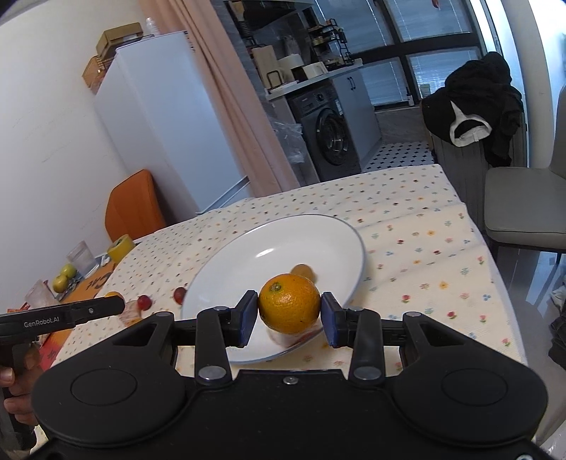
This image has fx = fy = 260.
Camera distance of the white plate at x=255, y=255, in mm? Just the number.
345

Compute the depth difference, the spot at x=428, y=73 minus the spot at x=437, y=277. In mm, please. Just the number.
1733

Is the spot at x=98, y=168 or is the spot at x=215, y=255 the farther one from the camera?
spot at x=98, y=168

From where this photo was taken, how far away is the spot at x=494, y=115, in mm? Just the number.
670

what depth is the spot at x=252, y=303 at
In mm, please. Just the number.
124

please estimate depth for the spot at x=365, y=346
In mm, please. Just the number.
70

